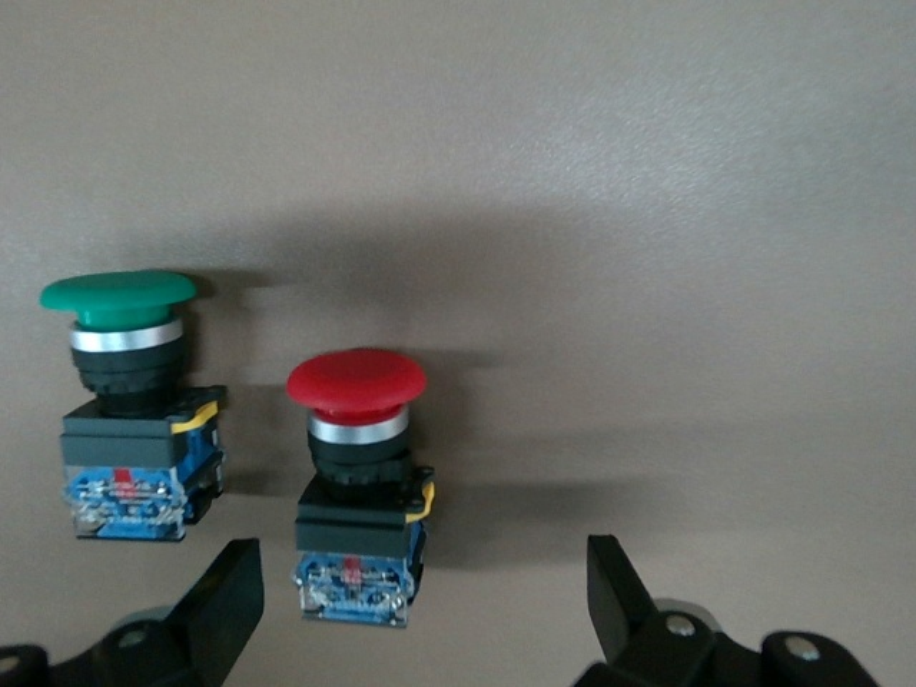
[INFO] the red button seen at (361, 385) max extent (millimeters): 38
